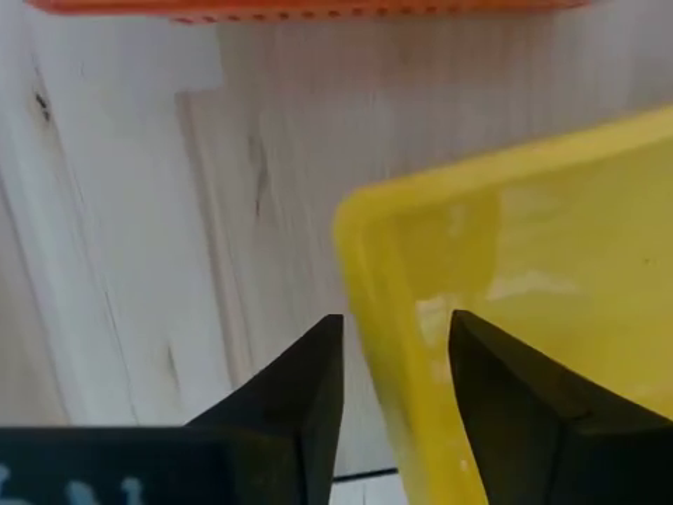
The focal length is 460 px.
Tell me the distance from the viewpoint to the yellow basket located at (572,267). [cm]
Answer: 16.5 cm
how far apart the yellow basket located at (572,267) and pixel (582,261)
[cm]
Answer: 0.4 cm
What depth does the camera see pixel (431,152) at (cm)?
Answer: 18.4 cm
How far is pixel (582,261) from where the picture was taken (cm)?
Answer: 16.5 cm
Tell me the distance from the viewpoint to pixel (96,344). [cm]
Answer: 21.2 cm
